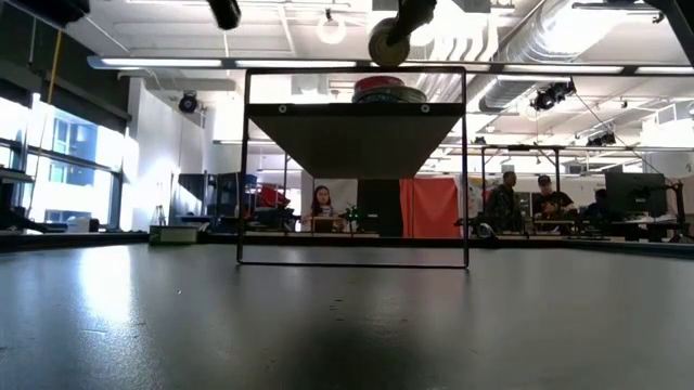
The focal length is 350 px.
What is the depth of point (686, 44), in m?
0.427
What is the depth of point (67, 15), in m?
0.358
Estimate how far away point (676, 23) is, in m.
0.432
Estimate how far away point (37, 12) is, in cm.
34.6
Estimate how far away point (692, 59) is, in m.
0.426
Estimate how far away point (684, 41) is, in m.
0.429
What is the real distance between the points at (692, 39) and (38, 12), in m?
0.708
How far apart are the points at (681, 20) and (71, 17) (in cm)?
68.2
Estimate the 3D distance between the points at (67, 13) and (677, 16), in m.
0.683
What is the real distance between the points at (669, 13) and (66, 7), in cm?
68.5
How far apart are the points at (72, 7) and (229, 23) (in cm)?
15.7
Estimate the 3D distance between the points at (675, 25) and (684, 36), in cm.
2.2
